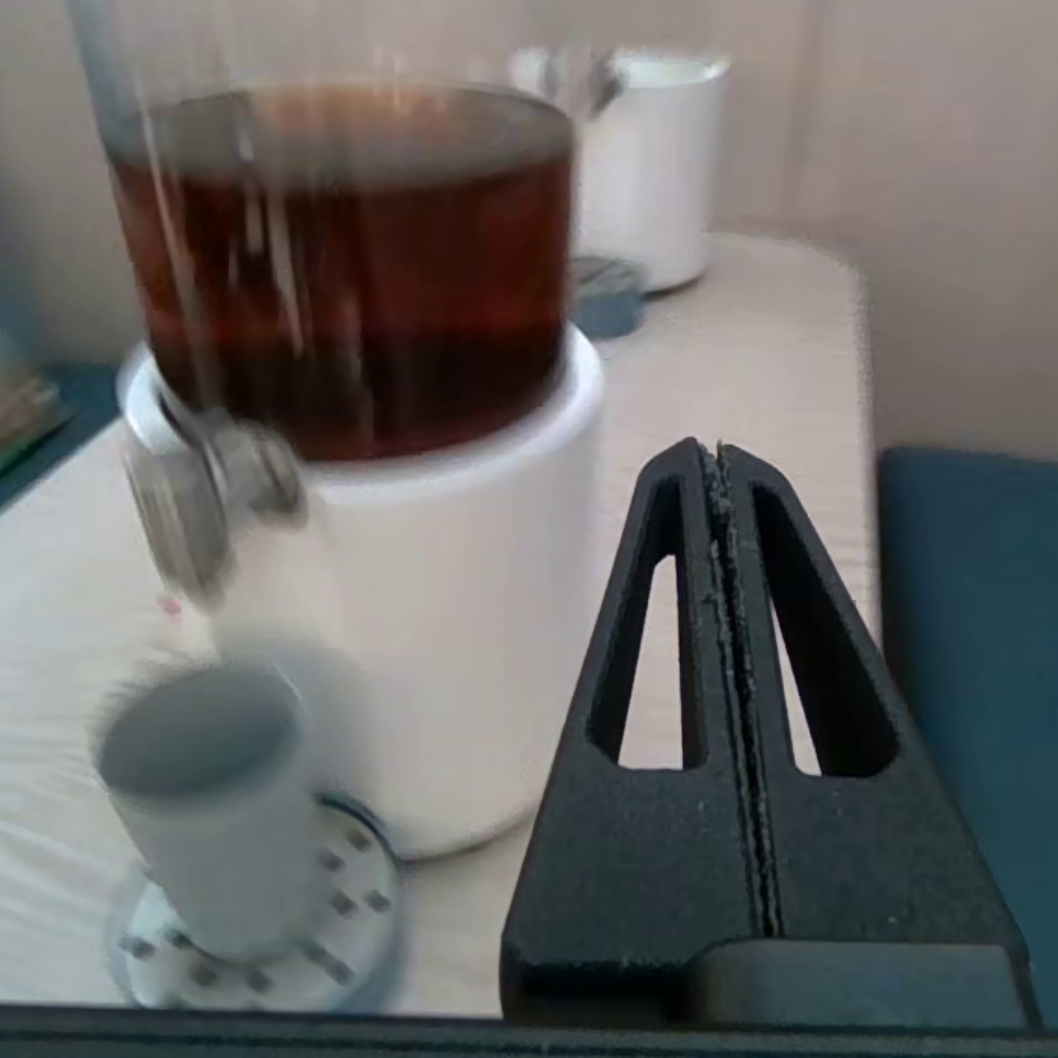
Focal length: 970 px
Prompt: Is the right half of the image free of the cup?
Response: yes

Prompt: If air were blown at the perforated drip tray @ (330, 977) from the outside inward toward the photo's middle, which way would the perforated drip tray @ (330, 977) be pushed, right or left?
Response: right

